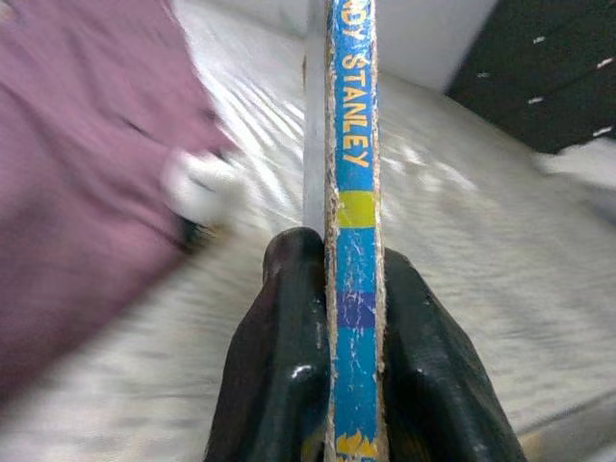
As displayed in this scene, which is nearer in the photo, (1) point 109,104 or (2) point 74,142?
(2) point 74,142

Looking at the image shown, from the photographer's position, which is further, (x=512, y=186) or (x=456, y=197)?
(x=512, y=186)

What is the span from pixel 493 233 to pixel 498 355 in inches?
10.68

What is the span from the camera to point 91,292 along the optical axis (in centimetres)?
18.6

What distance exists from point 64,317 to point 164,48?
501 millimetres

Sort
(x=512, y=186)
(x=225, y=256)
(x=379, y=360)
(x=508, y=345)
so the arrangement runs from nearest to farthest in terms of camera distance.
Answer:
1. (x=379, y=360)
2. (x=225, y=256)
3. (x=508, y=345)
4. (x=512, y=186)

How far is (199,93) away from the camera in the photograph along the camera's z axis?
0.475m

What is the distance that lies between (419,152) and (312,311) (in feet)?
2.398

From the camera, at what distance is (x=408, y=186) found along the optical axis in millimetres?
564

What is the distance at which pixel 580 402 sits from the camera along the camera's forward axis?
12.21 inches

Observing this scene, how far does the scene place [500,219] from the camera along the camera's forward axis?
60.9 centimetres

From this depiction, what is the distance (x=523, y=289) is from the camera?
0.439m

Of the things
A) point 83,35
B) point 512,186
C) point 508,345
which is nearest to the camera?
point 508,345

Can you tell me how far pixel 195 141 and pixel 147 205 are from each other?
11.4cm

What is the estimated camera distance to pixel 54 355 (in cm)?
16.7

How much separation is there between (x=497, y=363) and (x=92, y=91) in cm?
41.5

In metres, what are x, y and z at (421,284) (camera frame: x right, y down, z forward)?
(0.021, 0.010, 0.074)

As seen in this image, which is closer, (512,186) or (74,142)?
(74,142)

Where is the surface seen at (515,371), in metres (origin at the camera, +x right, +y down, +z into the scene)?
(0.164, 0.113, 0.309)

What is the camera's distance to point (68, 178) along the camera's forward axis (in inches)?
7.85

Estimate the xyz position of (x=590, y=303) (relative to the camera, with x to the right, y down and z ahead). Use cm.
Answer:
(34.8, 9.2, 48.2)

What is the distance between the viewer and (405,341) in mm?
60

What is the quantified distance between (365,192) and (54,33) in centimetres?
52.0
